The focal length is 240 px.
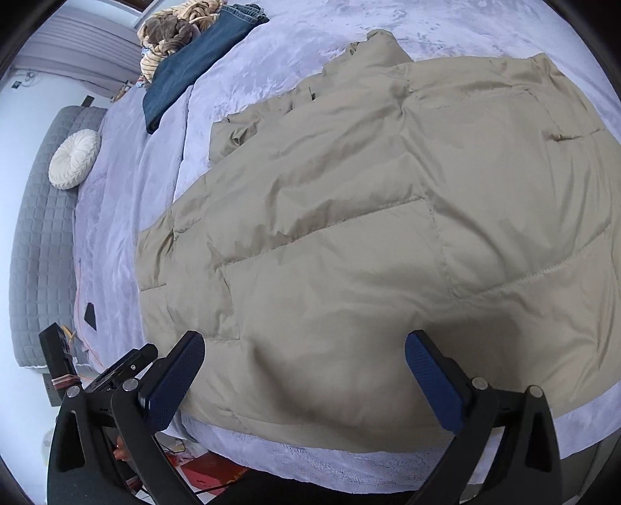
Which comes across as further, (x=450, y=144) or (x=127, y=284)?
(x=127, y=284)

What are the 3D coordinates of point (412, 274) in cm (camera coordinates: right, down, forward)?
(5.6, 0.5, 11.4)

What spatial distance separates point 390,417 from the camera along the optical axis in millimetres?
111

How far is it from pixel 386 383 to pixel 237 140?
252 mm

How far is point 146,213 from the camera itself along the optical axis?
0.39m

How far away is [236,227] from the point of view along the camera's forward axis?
16.6cm

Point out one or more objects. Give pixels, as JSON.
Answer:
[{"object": "bundled brown garment", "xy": [174, 30]}, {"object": "grey headboard", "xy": [35, 232]}, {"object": "round white cushion", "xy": [76, 159]}]

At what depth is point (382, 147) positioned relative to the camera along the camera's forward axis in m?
0.12

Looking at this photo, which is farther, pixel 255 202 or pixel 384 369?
pixel 255 202

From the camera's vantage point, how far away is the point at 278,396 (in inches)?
5.61

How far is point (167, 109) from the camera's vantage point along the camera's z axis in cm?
43.7

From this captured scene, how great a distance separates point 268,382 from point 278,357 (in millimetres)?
21

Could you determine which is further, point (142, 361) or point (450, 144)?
point (142, 361)

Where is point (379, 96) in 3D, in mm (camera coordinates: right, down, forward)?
(49, -110, 123)

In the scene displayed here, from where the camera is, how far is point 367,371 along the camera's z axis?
119mm

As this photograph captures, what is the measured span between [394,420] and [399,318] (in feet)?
0.20

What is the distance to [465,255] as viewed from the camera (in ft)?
0.33

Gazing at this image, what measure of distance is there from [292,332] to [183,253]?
0.15 m
